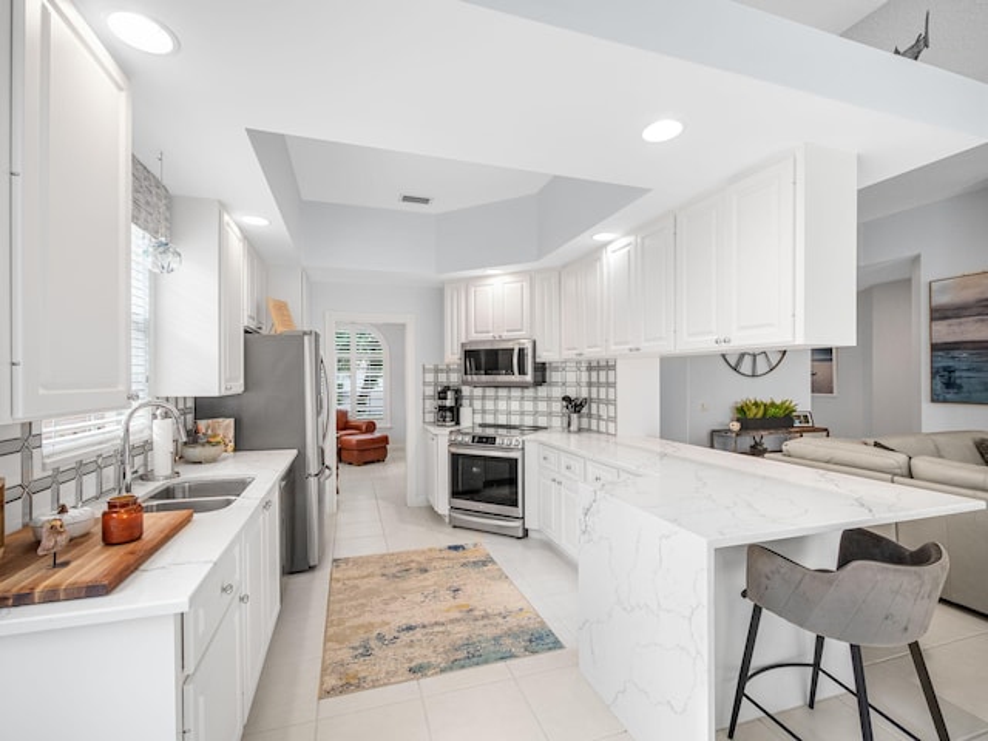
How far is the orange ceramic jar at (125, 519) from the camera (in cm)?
141.0
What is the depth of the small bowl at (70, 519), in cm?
142.3
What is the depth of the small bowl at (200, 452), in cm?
274.0
